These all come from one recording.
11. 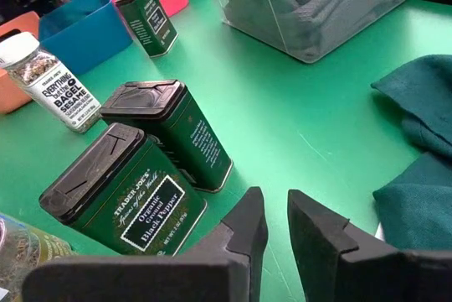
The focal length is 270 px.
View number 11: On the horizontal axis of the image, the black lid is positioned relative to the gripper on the left.
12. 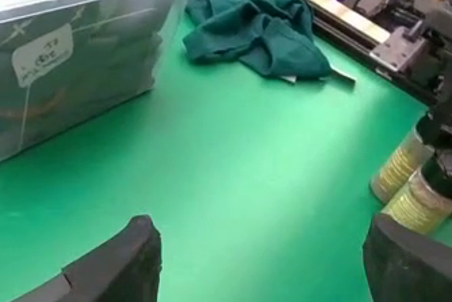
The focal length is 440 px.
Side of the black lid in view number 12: right.
